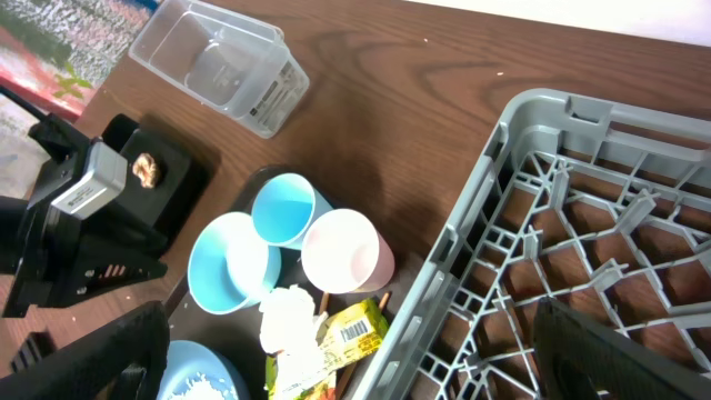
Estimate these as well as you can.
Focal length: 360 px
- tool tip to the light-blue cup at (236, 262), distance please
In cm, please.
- approx. 40.5 centimeters
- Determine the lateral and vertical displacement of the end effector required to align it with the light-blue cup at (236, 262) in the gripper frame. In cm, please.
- 15.3 centimeters left, 19.9 centimeters down
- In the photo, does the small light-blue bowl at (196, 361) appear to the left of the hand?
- yes
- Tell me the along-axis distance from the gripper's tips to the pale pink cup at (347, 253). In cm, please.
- approx. 24.1 centimeters
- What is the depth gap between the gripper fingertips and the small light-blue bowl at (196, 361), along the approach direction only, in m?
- approx. 0.240 meters
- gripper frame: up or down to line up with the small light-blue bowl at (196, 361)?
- down
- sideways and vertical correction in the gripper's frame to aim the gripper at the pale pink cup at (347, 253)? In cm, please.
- 0.7 centimeters left, 13.4 centimeters down
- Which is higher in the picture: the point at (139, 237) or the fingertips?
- the point at (139, 237)
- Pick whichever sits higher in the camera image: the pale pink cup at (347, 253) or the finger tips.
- the pale pink cup at (347, 253)
